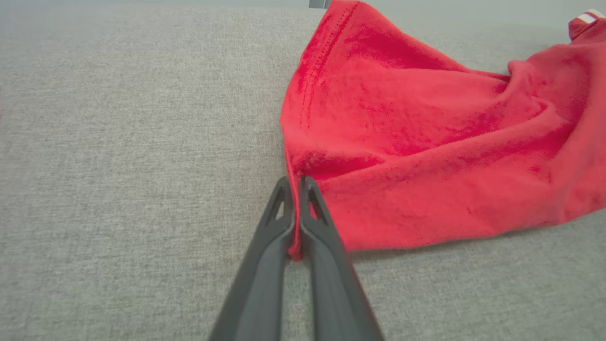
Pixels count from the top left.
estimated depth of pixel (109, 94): 17 centimeters
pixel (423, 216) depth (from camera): 13 centimeters
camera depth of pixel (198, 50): 21 centimeters
